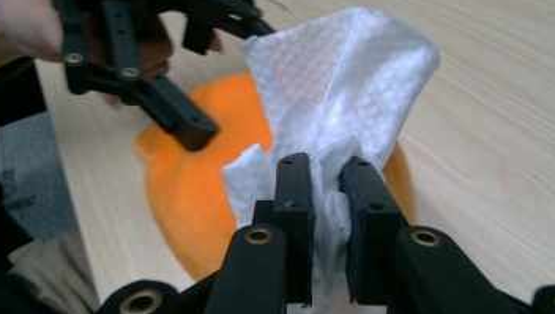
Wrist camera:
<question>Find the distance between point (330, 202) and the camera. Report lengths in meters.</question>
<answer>0.089 meters</answer>
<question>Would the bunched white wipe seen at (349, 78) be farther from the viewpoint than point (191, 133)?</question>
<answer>No</answer>
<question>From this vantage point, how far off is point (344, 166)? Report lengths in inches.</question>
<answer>3.8 inches</answer>
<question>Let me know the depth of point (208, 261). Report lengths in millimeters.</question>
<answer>108 millimeters</answer>
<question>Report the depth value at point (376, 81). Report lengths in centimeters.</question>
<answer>11.5 centimeters</answer>
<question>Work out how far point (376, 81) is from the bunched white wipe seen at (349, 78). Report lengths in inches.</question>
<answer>0.4 inches</answer>
